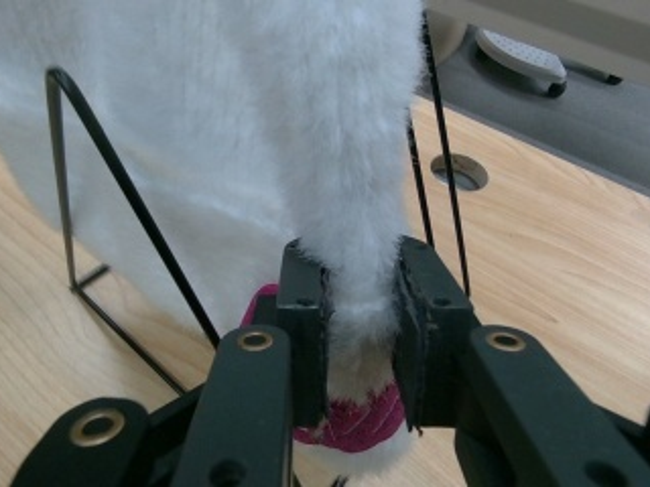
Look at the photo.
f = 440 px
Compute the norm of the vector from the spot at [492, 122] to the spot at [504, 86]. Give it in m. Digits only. 0.281
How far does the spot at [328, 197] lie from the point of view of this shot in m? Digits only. 0.087
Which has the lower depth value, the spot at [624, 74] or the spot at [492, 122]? spot at [624, 74]
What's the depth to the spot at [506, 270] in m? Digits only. 0.310
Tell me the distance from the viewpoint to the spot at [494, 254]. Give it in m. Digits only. 0.320
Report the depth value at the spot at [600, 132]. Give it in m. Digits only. 1.554
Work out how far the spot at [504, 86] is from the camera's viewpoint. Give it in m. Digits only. 1.715
